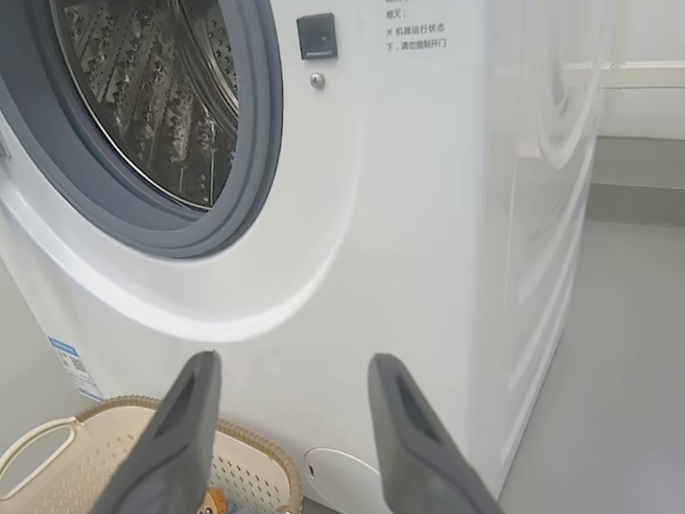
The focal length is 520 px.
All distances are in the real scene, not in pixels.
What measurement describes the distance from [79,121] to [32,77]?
0.192ft

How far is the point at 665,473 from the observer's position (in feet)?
1.772

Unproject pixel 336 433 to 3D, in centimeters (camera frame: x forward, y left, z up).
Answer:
(43.0, 0.5, -15.1)

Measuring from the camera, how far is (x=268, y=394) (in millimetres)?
450

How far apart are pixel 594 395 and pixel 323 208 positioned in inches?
18.97

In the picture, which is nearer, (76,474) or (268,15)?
(268,15)

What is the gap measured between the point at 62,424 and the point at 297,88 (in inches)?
16.49

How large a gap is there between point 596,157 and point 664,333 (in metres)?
0.472

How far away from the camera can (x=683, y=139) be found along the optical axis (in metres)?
1.090

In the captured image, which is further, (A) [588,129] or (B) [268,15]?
(A) [588,129]

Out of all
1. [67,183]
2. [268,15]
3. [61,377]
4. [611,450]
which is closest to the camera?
[268,15]

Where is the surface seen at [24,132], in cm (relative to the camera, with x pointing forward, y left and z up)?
(47.2, 30.3, 12.1)

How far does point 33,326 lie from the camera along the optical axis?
93.7 centimetres

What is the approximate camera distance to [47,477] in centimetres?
47.3

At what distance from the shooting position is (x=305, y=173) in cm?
34.2

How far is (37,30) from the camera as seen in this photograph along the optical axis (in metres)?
0.479

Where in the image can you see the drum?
(144, 66)

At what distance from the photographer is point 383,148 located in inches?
11.26
